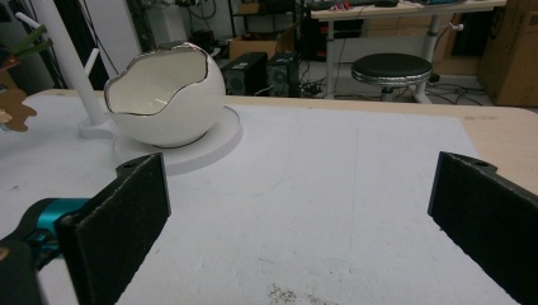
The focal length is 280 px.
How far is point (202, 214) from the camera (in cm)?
25.1
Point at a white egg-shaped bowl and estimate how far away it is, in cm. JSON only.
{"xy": [150, 92], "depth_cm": 35.3}
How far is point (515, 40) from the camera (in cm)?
147.7
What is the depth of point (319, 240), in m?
0.215
